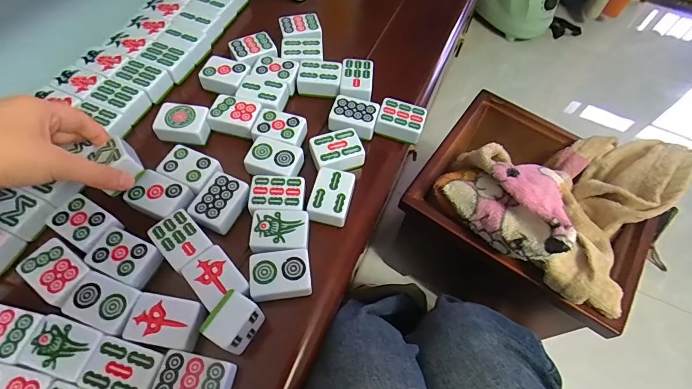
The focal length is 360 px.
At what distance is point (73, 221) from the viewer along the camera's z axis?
306mm

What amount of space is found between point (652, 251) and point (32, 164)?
1156 mm

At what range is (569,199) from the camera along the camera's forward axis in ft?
1.792

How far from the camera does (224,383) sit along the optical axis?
0.253 metres

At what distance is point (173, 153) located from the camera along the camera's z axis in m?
0.342

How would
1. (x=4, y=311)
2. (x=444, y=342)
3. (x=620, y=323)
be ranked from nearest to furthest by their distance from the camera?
(x=4, y=311), (x=444, y=342), (x=620, y=323)

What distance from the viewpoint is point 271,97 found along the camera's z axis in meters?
0.383

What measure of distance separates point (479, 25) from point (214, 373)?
1299 mm

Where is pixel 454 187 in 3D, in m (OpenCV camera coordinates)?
(0.155, -0.010, 0.518)

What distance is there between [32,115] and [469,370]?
0.402 m

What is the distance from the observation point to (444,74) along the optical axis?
1.103 meters

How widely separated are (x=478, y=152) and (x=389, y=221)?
34.0cm

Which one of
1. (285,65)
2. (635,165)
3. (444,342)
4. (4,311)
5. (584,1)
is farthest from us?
(584,1)

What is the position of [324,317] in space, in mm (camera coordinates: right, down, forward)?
(-19, 110, 324)

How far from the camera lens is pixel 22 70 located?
1.470 feet

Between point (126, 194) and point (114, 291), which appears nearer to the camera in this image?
point (114, 291)

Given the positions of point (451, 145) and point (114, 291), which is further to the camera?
point (451, 145)

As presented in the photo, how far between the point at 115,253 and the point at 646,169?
0.707m

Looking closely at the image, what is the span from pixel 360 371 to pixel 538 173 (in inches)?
15.76

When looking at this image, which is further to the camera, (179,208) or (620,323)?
(620,323)

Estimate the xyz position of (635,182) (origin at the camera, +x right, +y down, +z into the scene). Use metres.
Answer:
(0.441, -0.018, 0.554)

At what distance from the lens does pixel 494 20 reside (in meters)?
1.218

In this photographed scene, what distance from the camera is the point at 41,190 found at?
1.040 ft
